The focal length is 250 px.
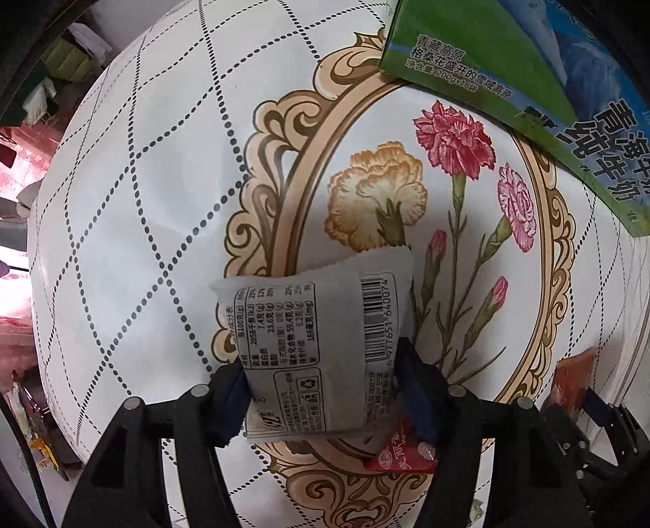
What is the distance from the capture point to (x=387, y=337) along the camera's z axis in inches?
3.80

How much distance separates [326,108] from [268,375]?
13.3 cm

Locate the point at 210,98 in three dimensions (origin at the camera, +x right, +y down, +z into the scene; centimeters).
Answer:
(-6.7, -10.3, 11.1)

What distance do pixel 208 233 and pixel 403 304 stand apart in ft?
0.309

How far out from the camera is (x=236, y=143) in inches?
4.40

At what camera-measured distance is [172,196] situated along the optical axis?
0.110m

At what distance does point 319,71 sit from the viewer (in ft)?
0.377

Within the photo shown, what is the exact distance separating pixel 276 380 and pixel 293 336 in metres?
0.021

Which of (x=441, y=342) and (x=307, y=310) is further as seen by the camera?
(x=441, y=342)

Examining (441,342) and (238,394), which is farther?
(441,342)

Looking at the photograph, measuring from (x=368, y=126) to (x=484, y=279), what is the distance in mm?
104

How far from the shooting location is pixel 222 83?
0.367 ft

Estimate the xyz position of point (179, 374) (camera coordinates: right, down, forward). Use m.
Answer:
(-0.077, 0.053, 0.111)

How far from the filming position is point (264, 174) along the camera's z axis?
113 millimetres

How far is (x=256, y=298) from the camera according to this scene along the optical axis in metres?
0.095

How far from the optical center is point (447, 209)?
0.120 meters
